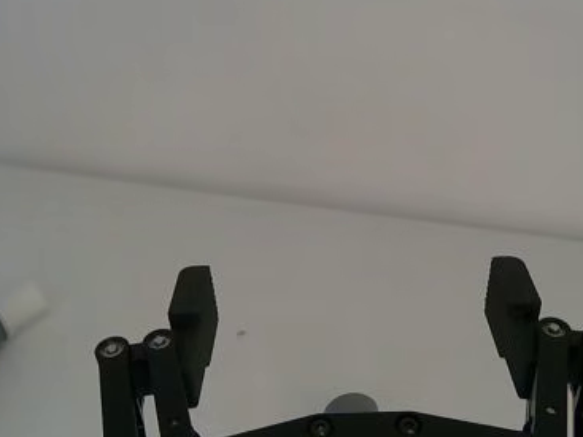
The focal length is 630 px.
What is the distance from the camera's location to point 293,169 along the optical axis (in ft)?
1.691

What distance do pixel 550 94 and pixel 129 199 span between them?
330mm

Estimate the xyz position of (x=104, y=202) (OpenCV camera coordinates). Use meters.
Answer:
(-0.147, -0.012, 0.502)

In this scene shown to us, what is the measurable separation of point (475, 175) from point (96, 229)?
0.291 meters

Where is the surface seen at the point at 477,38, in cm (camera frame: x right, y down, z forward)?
(12.8, -12.4, 42.2)

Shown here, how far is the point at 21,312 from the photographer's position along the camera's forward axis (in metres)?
0.385

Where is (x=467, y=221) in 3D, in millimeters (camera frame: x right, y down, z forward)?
(143, 3, 499)

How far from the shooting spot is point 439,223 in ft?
1.606

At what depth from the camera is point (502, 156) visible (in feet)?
1.524

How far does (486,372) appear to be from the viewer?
1.160ft

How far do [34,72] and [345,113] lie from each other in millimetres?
257

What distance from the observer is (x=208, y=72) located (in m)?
0.485

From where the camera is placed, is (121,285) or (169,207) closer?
(121,285)

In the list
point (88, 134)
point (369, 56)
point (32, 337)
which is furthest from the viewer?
point (88, 134)

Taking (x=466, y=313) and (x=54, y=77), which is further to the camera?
(x=54, y=77)

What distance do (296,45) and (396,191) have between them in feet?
0.461

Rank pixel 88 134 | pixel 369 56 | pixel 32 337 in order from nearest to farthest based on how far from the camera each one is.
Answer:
pixel 32 337, pixel 369 56, pixel 88 134

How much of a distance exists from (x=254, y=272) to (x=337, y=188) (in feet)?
0.399

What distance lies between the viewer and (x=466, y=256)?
45.0 cm

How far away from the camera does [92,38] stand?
0.492 meters

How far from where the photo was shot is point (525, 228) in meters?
0.490

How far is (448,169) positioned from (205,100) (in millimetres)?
199
